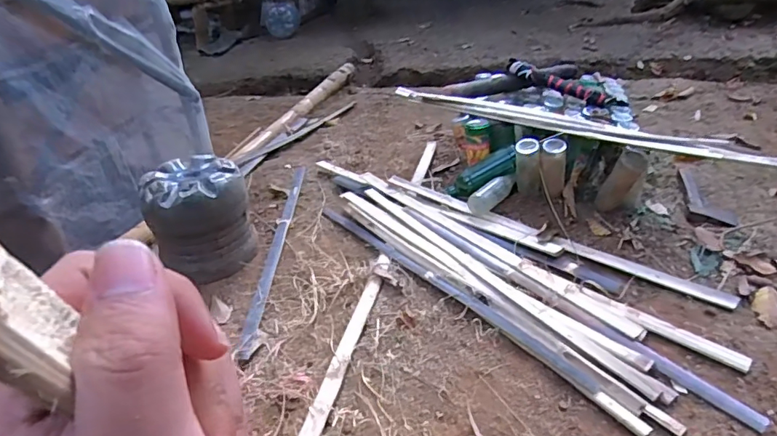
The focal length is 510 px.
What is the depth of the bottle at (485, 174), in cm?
143.7
